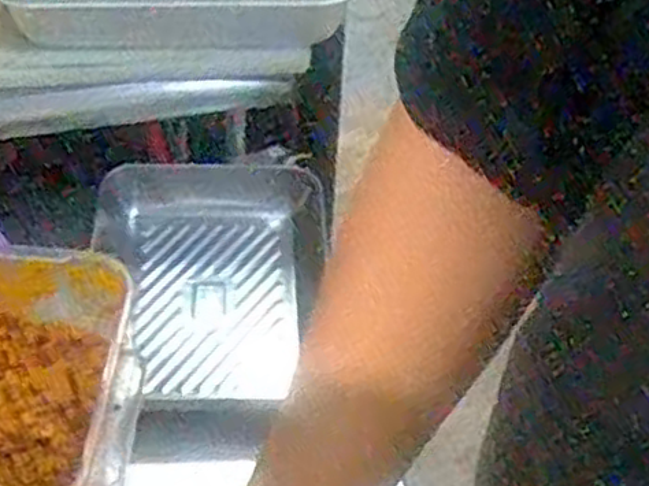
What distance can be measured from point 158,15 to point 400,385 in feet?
1.330

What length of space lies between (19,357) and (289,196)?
324mm

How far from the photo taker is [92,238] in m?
0.768

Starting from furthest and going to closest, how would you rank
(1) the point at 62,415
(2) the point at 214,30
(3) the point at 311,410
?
(2) the point at 214,30 → (1) the point at 62,415 → (3) the point at 311,410

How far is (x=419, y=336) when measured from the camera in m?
0.415

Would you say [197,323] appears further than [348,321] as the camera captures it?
Yes

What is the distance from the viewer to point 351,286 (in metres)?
0.423

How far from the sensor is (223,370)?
0.689m

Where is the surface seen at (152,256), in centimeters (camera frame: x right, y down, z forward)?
(-14.6, 1.1, 76.2)

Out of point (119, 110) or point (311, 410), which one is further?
point (119, 110)

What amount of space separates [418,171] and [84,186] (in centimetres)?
41.8

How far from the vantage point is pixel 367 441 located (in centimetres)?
41.5

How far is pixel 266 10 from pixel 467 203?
361mm

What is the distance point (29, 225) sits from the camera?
0.755 meters

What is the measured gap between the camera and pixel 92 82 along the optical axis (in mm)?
714

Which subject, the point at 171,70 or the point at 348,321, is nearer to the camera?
the point at 348,321

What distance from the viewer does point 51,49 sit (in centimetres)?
69.7

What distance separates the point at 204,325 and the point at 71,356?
0.184m

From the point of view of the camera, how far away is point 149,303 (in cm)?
71.9

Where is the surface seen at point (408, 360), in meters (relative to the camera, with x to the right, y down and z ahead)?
(0.038, 0.054, 0.415)

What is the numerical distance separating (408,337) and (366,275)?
0.113 feet

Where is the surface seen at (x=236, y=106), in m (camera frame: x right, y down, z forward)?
(-0.073, -0.113, 0.755)

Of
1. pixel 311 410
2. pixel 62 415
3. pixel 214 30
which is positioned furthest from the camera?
pixel 214 30
